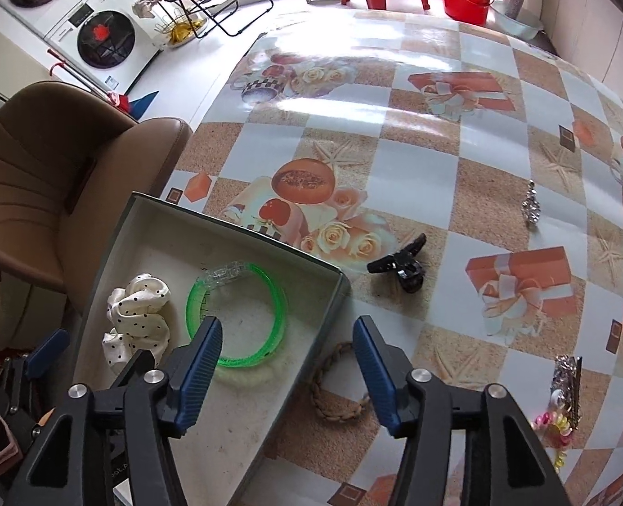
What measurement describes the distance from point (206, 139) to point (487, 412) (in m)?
0.306

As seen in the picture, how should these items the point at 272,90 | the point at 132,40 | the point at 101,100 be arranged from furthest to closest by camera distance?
the point at 132,40, the point at 101,100, the point at 272,90

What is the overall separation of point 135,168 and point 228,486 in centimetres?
57.7

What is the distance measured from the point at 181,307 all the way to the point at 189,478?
0.161m

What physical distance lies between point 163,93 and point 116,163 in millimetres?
1221

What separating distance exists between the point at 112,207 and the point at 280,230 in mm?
471

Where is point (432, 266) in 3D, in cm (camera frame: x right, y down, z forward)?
(8.1, 0.9, 17.3)

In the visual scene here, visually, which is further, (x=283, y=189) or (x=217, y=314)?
(x=283, y=189)

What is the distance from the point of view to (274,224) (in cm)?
21.1

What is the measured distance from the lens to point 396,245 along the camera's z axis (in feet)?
0.600

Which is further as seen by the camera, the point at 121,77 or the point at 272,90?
the point at 121,77

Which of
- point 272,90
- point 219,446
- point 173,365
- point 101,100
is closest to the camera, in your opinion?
point 173,365

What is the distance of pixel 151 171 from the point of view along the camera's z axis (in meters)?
0.462

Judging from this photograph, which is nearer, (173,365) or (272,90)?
(173,365)

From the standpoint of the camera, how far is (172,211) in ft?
0.717

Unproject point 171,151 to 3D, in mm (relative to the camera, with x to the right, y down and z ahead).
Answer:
(-274, -203, 472)

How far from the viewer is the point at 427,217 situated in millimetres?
182

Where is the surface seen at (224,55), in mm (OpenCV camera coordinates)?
(-482, -1162, 1258)

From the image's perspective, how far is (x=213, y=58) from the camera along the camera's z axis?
127.9 centimetres

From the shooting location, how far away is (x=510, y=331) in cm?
14.6

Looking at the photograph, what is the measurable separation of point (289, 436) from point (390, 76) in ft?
1.038

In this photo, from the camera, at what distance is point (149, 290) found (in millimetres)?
189

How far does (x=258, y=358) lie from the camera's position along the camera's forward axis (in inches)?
6.68
